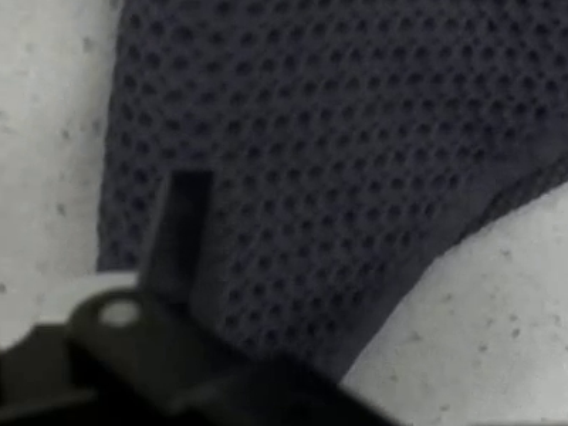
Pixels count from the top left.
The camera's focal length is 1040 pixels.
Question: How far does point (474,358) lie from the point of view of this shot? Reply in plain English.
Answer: It's roughly 27 centimetres from the lens.

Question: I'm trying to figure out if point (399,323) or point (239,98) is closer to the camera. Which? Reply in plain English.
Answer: Point (239,98) is closer to the camera.

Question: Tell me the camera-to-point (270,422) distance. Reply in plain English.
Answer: Looks like 9 centimetres.

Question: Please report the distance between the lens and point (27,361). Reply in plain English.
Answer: It's about 12 centimetres away.

